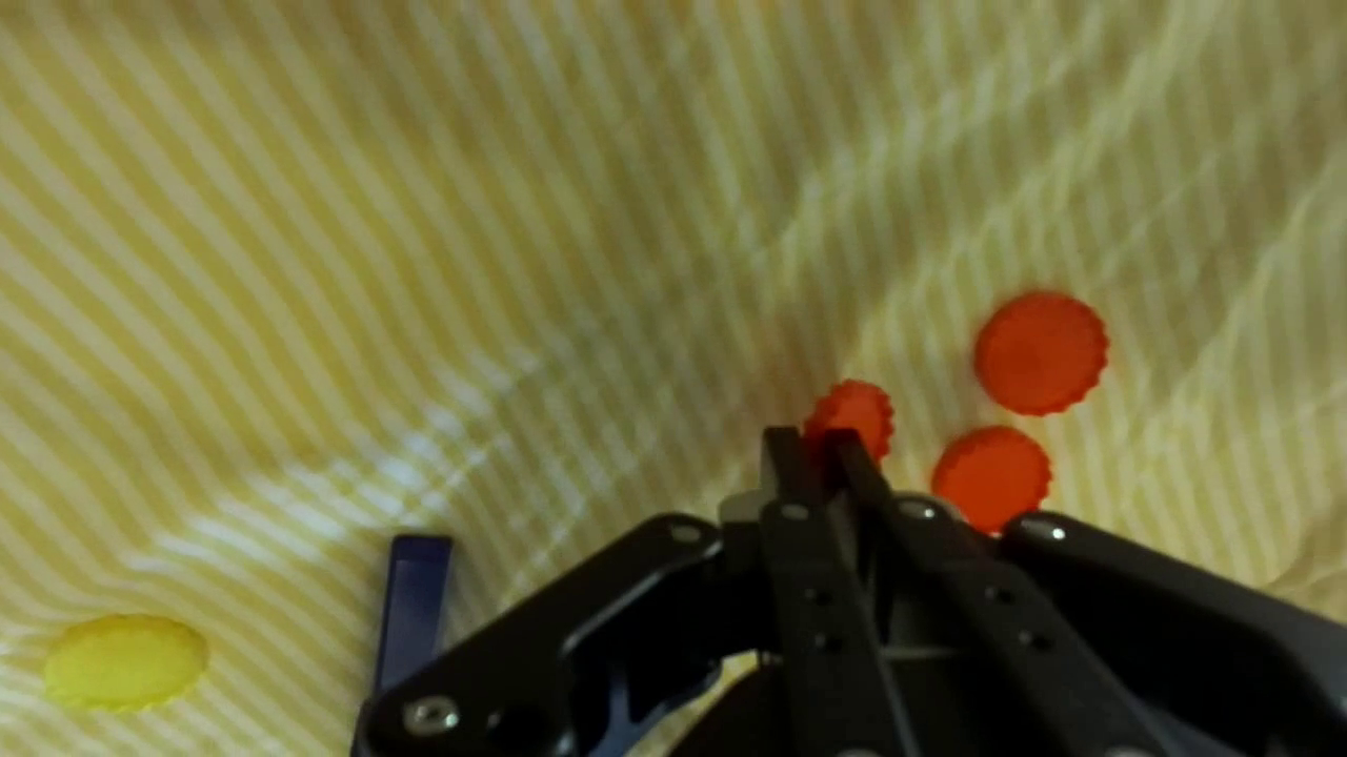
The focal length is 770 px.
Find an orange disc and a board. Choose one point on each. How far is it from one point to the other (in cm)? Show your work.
Orange disc: at (858, 408), depth: about 16.6 cm
Board: at (415, 600), depth: about 19.5 cm
Offset in the image plane: about 11.6 cm
Depth offset = 19.5 - 16.6 = 2.9 cm
Straight-line distance = sqrt(offset in the image plane^2 + depth offset^2) = sqrt(11.6^2 + 2.9^2) = 12.0 cm
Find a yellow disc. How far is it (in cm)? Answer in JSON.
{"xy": [126, 663], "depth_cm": 18.6}
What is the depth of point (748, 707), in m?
0.088
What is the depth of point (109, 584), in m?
0.174
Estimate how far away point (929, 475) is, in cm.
21.2
